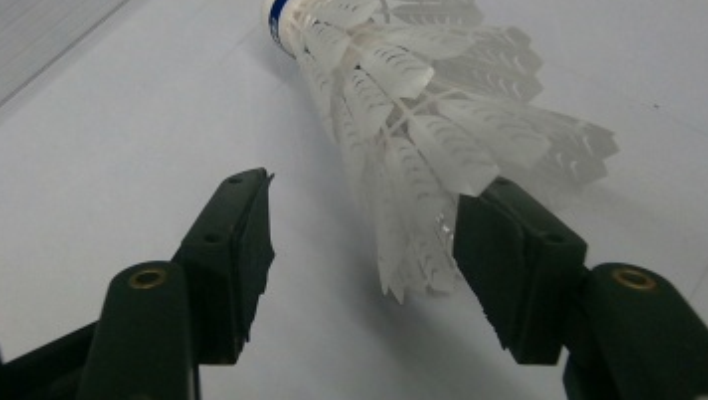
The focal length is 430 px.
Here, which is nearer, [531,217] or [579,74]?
[531,217]

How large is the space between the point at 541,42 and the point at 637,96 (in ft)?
0.126

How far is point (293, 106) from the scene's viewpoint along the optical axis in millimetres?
166

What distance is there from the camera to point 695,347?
5.8 centimetres

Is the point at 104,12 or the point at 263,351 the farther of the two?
the point at 104,12

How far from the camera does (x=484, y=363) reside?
0.126 m

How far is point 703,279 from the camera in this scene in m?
0.131

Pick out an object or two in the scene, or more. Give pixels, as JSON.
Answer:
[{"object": "skirt", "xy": [446, 144]}, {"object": "cork", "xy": [293, 6]}]

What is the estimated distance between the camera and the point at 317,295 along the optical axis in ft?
0.449

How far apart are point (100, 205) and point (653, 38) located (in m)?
0.215

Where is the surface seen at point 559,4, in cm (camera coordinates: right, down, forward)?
(8.2, -7.8, 17.5)

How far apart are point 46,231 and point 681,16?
0.251 m

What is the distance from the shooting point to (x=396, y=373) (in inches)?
4.99

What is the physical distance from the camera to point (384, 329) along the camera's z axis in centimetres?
13.2

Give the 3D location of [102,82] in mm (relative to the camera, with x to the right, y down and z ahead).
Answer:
(-109, -51, 179)

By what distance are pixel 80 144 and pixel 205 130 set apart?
0.053 meters

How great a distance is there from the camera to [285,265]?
141mm

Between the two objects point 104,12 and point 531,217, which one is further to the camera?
point 104,12
